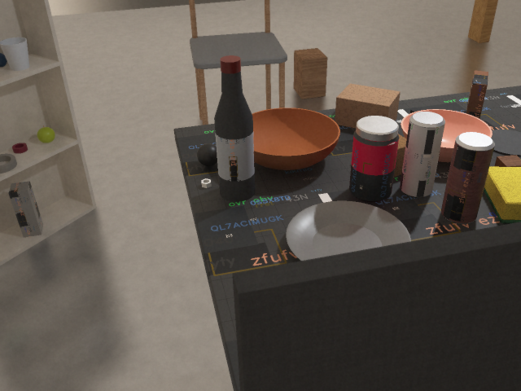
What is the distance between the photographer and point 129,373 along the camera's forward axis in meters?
1.55

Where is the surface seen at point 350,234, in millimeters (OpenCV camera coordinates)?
(134, 58, 788)

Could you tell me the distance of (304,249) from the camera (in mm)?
749

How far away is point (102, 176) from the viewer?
248.5 centimetres

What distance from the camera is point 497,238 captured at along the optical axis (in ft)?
1.23

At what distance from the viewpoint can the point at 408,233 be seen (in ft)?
2.50

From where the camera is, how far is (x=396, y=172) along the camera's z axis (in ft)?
3.03

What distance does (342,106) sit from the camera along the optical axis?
1.07 meters

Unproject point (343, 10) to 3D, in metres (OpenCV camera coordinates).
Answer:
(0.753, -1.680, 4.827)

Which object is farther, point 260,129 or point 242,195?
point 260,129

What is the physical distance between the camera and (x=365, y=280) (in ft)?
1.17

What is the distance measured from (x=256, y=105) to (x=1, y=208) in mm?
1554

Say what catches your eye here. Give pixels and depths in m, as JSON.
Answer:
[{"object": "box", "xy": [365, 104], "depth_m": 1.050}, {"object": "jar", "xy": [374, 158], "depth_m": 0.813}]

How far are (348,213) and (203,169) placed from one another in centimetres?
28.8

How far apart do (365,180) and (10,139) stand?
1640 millimetres

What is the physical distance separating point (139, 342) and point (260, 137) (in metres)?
0.92

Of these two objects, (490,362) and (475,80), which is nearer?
(490,362)

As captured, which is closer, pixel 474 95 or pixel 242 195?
pixel 242 195
